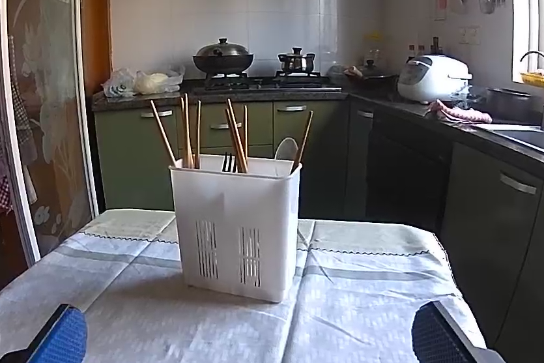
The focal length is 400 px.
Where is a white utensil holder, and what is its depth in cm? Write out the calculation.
Pixel: (238, 223)
Edge pixels: (176, 225), (297, 231)
Apparent size = √((297 - 176)² + (231 - 225)²) = 121 px
Physical size ≈ 14.4 cm
Depth = focal length · physical size / apparent size = 400 · 14.4 / 121 = 47.6 cm
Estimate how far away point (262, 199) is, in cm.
42.2
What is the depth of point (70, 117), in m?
1.58
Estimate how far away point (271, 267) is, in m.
0.45
